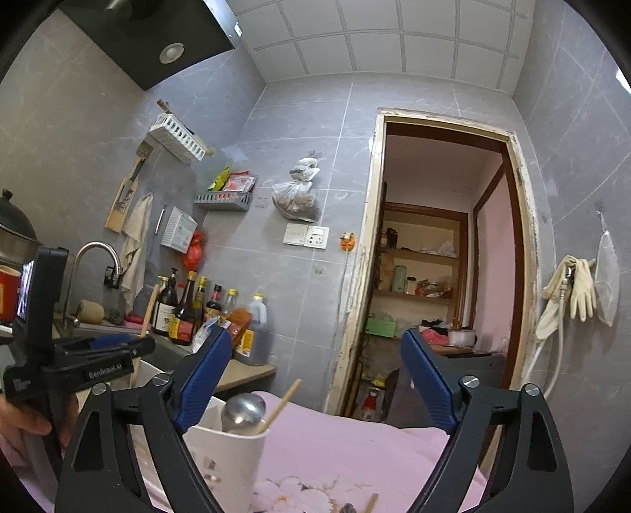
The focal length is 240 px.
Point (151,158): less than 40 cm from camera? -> no
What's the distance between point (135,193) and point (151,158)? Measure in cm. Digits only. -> 15.2
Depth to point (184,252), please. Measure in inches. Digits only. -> 36.0
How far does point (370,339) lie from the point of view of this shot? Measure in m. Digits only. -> 2.008
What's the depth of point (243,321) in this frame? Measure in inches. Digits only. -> 31.0
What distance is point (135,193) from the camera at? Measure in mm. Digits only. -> 693
